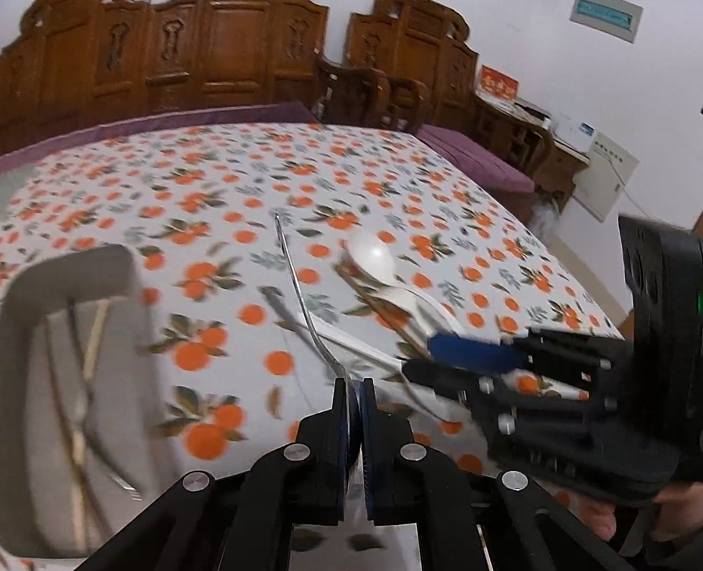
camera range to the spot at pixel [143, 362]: 19 centimetres.
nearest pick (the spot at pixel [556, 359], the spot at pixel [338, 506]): The spot at pixel [338, 506].
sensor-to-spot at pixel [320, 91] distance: 109 centimetres.
